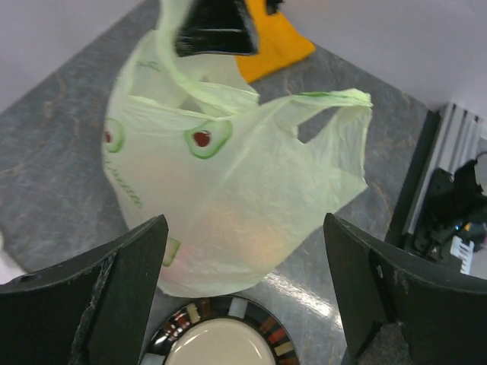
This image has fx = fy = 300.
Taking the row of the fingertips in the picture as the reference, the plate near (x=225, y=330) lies below it.
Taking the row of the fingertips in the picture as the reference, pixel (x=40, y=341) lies below it.
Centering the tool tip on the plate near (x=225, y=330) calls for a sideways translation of 3.1 cm left.
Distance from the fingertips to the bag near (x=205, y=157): 19.0 cm.
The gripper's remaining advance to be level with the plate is 3.0 cm.
